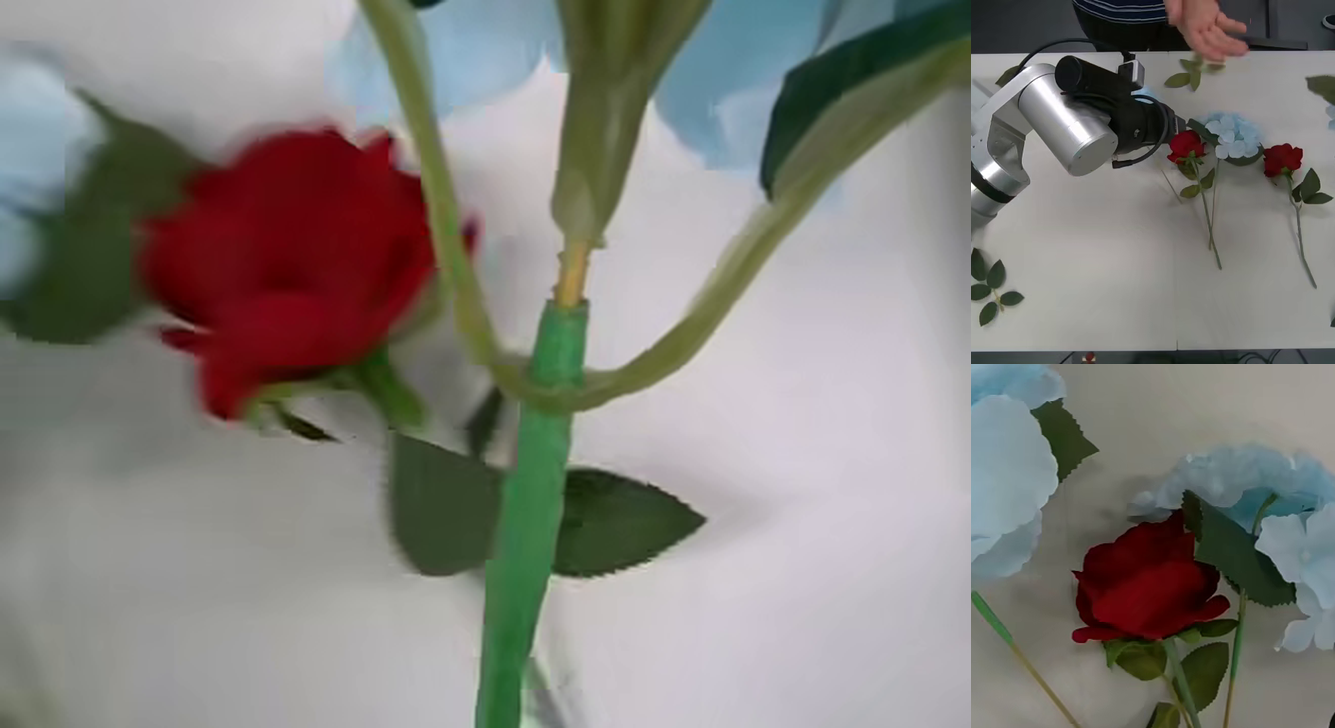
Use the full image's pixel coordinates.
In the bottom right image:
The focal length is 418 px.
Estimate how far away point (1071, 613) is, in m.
0.260
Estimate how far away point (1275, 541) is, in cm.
21.5
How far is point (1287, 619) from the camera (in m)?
0.341
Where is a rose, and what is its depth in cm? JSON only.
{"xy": [1144, 577], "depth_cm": 20.7}
